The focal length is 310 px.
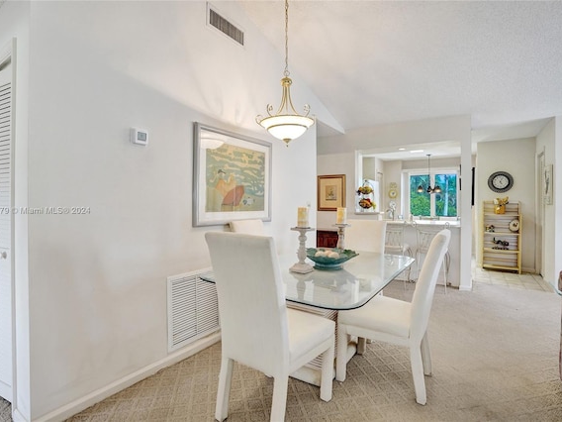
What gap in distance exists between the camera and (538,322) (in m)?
3.18

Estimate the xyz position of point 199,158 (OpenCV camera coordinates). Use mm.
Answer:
(-690, -447, 2578)

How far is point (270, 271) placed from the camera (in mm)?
1427

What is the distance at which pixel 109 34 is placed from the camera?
1.98 metres

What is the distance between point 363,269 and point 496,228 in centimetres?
504

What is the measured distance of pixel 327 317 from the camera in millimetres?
2103

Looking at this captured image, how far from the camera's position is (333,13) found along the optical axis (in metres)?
2.97

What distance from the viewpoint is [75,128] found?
181 cm

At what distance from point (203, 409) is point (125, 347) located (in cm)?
69

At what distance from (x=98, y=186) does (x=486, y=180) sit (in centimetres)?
663

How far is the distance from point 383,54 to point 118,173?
3003mm

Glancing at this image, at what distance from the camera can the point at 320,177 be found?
5585mm

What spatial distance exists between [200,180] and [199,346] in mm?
1395

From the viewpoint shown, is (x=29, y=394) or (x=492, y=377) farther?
(x=492, y=377)

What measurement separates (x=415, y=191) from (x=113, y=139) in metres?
7.72

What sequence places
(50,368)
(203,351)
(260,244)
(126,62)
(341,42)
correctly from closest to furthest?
(260,244), (50,368), (126,62), (203,351), (341,42)

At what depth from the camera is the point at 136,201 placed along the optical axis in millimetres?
2131

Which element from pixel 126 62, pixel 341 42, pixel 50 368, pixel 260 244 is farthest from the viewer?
pixel 341 42

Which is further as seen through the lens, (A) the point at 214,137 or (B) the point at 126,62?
(A) the point at 214,137

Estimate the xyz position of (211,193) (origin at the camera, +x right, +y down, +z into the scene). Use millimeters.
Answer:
(-620, -154, 2709)

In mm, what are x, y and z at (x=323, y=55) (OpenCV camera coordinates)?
(491, -1811, 3574)

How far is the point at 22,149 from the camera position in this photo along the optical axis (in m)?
1.65

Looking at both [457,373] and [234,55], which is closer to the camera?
[457,373]
